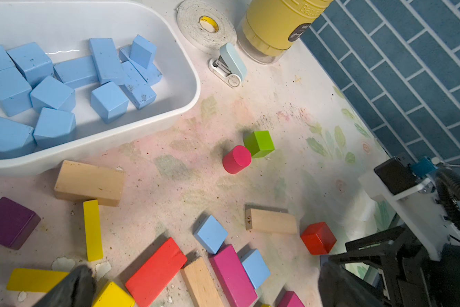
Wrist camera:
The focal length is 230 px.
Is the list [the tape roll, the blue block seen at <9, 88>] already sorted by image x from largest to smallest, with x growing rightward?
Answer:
yes
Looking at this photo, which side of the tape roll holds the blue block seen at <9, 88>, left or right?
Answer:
left
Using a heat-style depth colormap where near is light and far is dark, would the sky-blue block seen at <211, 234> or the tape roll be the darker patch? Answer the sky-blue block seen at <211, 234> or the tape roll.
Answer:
the tape roll
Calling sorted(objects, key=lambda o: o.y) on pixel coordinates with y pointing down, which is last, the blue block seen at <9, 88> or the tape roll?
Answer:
the blue block
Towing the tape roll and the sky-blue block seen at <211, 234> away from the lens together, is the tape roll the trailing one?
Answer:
no
